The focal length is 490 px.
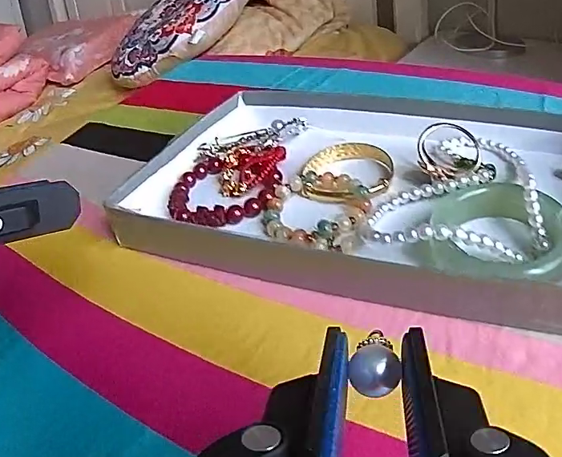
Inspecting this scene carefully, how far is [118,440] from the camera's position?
198 millimetres

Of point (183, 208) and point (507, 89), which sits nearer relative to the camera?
point (183, 208)

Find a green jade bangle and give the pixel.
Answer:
(501, 232)

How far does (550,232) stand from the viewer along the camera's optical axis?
8.82 inches

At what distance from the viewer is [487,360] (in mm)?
194

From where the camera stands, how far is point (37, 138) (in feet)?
3.173

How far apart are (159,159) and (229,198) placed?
57 mm

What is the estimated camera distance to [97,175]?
40.5 cm

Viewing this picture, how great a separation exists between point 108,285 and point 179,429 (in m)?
0.115

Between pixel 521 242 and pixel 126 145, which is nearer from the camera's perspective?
pixel 521 242

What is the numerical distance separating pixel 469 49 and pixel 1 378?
93.4 cm

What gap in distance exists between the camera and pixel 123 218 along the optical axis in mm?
287

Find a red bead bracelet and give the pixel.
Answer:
[216,196]

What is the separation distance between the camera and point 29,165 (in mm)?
458

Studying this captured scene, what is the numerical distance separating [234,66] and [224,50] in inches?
16.88

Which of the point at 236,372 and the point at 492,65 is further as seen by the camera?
the point at 492,65

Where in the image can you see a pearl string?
(534,211)

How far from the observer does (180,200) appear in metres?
0.322

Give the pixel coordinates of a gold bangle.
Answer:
(349, 167)

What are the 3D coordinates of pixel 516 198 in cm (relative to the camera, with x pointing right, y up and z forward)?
(12.7, 1.7, 24.7)

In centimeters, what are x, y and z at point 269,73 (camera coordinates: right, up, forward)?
(-1.6, 16.9, 52.6)
